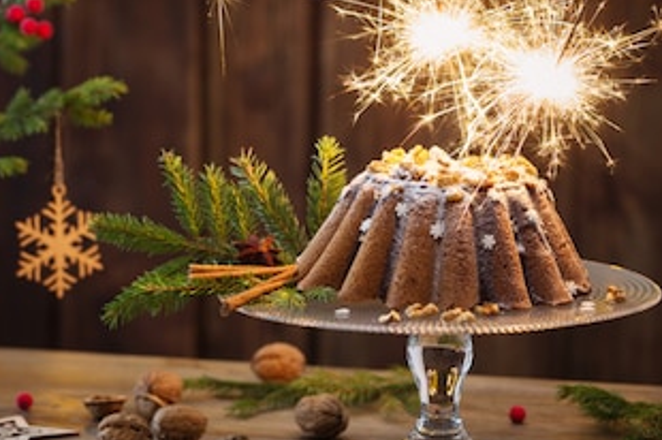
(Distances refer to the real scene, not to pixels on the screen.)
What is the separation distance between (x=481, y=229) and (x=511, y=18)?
0.30 m

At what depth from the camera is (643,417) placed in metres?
1.97

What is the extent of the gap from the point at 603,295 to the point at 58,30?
117 centimetres

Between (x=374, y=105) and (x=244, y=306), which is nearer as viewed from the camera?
(x=244, y=306)

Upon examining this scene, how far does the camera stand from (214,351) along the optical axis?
108 inches

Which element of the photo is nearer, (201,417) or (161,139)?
(201,417)

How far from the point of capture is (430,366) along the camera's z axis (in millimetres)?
1807

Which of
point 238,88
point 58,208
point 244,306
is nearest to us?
point 244,306

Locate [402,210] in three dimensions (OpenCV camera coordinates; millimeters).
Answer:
(71, -10, 1765)

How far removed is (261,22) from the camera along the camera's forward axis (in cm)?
264

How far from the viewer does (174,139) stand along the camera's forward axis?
8.80 feet

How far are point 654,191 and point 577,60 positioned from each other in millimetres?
734

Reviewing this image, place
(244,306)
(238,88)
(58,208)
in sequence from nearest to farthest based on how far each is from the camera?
(244,306) → (58,208) → (238,88)

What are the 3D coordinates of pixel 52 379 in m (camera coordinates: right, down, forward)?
(-0.35, 0.20, 2.22)

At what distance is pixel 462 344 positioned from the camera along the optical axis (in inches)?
70.7

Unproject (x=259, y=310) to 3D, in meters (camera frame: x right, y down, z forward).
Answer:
(-0.07, 0.09, 1.71)

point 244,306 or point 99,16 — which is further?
point 99,16

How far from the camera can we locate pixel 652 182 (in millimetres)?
2579

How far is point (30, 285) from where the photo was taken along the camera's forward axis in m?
2.78

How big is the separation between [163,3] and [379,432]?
94cm

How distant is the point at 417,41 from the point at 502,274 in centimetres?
33

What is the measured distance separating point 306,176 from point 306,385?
1.88 feet

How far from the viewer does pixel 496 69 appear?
6.87 feet
